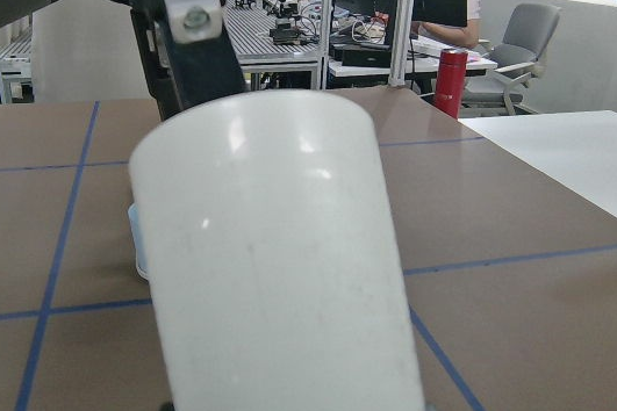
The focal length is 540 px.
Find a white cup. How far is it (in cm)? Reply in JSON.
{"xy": [277, 282], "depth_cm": 12.8}
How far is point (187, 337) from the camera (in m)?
0.135
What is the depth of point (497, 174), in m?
0.937
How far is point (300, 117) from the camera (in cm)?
14.2
